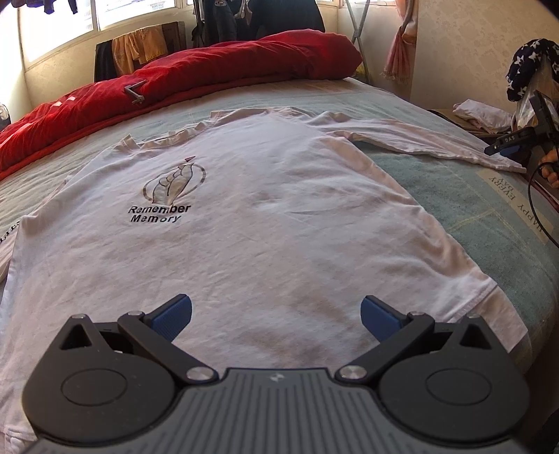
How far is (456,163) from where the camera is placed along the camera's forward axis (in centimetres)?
32.8

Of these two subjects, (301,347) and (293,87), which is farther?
(293,87)

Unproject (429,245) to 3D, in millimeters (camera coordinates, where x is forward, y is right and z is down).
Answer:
(206, 138, 8)

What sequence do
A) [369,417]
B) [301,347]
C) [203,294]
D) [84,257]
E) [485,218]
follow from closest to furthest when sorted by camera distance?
[369,417] → [301,347] → [203,294] → [84,257] → [485,218]

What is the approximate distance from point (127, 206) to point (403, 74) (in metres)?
2.15

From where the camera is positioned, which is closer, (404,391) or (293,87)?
(404,391)

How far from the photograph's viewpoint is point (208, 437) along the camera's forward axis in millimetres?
39

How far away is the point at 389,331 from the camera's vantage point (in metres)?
0.10

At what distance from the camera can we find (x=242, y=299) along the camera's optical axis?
0.567 ft

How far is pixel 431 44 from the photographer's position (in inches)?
45.37

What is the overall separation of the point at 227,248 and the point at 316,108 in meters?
0.41

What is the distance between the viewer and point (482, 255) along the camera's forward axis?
0.20m

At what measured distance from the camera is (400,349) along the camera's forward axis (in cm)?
6.7

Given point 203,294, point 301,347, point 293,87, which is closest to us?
point 301,347

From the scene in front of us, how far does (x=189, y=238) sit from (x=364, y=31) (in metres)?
2.57

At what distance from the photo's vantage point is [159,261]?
0.662ft

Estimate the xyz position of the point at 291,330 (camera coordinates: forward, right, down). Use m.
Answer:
(0.155, 0.009, 0.059)

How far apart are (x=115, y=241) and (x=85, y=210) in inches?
3.99

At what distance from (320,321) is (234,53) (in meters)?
0.78

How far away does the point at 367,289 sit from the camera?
174 millimetres

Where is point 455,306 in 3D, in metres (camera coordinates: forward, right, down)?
(0.159, 0.135, 0.054)

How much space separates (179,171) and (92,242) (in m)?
0.14
